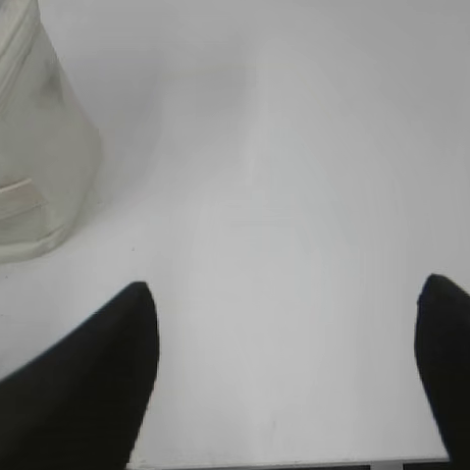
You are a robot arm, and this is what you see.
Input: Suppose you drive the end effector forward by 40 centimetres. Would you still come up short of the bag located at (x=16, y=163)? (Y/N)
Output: N.
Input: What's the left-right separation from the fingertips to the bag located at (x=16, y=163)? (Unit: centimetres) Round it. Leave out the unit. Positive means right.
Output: -16
